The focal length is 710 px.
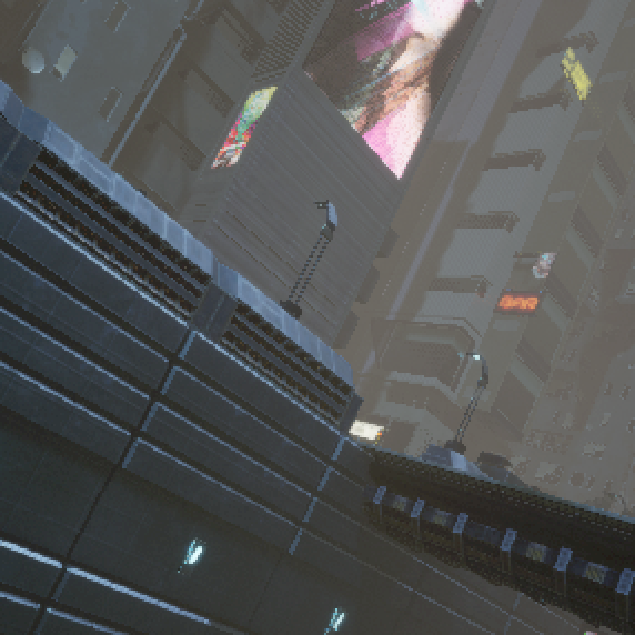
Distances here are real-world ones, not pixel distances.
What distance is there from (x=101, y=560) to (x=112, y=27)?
2132cm

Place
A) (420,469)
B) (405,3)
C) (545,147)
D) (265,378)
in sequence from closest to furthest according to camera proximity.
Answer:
(265,378)
(420,469)
(405,3)
(545,147)

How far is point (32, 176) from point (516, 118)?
57.7 meters

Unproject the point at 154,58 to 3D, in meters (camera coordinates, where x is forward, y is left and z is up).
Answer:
(29.11, 6.81, 10.47)

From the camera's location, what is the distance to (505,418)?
185 feet

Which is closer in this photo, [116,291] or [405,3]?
[116,291]

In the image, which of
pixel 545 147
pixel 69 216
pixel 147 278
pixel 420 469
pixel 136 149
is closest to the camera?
pixel 69 216

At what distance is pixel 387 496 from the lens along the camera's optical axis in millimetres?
20147

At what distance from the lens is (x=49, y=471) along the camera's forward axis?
14261 mm

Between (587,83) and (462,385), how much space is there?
28540 mm

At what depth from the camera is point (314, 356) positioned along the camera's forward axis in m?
19.8

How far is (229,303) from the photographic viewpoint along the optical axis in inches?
690

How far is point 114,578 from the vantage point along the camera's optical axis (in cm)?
1572

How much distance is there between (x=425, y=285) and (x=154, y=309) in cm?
4725

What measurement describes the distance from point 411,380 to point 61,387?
44188 mm

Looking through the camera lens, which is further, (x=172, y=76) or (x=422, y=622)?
(x=172, y=76)

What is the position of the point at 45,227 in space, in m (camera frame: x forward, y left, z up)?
(13.71, 5.47, 1.78)

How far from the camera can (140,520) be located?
1588cm

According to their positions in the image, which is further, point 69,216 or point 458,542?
point 458,542

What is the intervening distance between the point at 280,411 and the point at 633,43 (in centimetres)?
6018

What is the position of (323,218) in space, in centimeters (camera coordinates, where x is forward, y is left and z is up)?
(3413, -3, 454)

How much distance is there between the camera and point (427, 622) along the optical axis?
76.8ft

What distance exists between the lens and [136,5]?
2842cm
